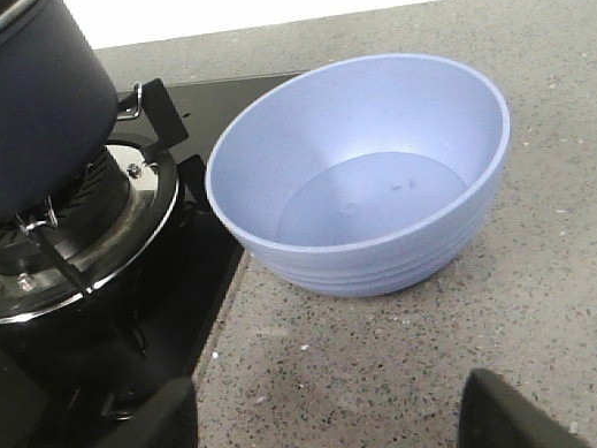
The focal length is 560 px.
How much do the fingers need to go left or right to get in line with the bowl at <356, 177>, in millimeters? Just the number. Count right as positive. 17
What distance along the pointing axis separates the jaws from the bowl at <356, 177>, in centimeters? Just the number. 24
